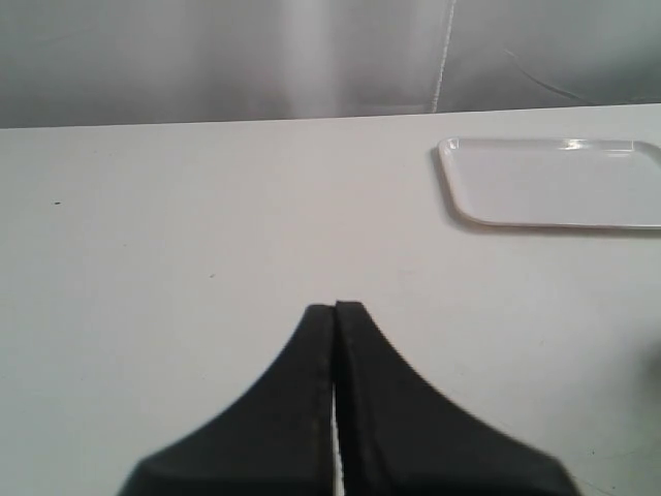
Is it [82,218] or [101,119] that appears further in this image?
[101,119]

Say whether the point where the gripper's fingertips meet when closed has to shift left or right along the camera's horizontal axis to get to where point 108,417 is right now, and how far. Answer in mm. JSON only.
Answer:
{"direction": "left", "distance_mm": 139}

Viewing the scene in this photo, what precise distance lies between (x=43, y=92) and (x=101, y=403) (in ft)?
1.553

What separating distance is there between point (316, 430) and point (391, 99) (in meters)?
0.656

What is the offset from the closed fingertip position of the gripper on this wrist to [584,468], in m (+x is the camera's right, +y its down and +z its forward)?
(0.142, 0.105, 0.170)

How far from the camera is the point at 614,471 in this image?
0.288m

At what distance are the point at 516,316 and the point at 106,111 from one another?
56.0 centimetres

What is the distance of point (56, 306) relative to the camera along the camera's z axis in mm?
397

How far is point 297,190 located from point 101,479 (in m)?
0.302

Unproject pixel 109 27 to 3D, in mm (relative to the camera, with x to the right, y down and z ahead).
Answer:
(-255, -231, 599)

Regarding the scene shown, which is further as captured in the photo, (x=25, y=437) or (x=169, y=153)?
(x=169, y=153)

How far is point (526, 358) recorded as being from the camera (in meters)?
0.348

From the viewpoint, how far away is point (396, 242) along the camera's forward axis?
44.5 centimetres

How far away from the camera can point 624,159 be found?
0.552 m

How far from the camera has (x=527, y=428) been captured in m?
0.307

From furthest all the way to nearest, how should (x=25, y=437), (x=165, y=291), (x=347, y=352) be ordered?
(x=165, y=291) → (x=25, y=437) → (x=347, y=352)

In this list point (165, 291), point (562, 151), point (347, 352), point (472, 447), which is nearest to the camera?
point (472, 447)

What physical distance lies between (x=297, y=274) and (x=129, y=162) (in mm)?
267

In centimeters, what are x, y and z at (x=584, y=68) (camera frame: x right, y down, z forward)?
(34.9, -21.4, 70.3)

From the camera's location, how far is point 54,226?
476 mm

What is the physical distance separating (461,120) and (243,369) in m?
0.429

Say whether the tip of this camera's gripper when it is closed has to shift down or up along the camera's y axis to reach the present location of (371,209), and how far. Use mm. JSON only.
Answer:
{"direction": "up", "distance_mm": 47}

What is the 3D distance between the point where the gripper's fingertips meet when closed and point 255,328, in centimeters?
26.2

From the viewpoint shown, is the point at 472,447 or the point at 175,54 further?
the point at 175,54

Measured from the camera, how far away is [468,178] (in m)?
0.522

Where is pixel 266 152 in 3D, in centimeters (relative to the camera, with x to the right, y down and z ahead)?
(-7.0, -8.3, 58.0)

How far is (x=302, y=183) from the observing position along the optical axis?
0.525 meters
